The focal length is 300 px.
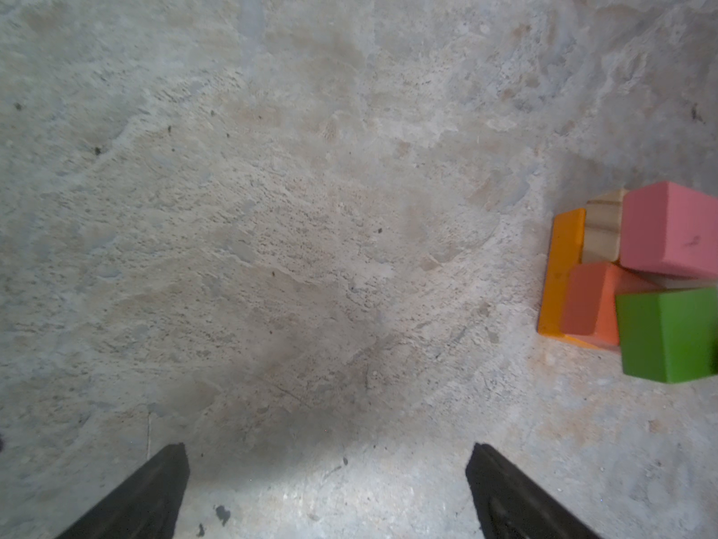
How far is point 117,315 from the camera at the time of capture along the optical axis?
0.326ft

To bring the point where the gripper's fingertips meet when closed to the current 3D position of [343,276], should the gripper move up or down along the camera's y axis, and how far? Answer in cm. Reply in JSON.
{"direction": "up", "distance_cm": 5.3}

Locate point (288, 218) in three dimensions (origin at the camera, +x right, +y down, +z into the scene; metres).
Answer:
(-0.030, -0.019, 0.123)

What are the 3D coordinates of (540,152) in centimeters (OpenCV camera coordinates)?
(9.2, -5.5, 16.9)

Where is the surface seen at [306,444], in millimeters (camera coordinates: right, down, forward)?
(-22, 66, 116)

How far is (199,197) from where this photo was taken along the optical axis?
0.112m

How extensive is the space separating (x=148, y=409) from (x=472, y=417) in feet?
0.443

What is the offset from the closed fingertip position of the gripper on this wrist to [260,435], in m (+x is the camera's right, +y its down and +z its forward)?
(-0.028, 0.004, 0.020)

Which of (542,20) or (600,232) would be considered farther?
(542,20)

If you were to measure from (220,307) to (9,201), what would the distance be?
0.253ft

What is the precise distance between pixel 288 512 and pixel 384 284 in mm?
94

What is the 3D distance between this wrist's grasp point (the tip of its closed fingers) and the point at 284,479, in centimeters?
3.6

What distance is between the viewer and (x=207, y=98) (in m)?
0.117

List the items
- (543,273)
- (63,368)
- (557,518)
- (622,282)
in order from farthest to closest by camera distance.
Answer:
(543,273) > (622,282) > (63,368) > (557,518)

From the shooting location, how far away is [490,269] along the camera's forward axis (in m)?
0.152

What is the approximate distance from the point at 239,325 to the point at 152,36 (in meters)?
0.109

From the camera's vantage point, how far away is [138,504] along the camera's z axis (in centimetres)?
6.1

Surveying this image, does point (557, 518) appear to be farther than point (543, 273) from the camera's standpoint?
No

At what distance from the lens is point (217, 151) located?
11.6cm

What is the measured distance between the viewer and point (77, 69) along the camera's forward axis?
0.339ft

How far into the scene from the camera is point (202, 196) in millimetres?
113

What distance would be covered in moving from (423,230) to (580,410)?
119 mm

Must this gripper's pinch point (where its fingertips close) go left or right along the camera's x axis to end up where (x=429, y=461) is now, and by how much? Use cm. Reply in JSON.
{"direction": "right", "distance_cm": 4.1}

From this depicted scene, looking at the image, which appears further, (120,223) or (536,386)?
(536,386)

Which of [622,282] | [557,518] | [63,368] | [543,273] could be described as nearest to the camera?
[557,518]

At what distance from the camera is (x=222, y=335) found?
110mm

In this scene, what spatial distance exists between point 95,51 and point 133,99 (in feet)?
0.065
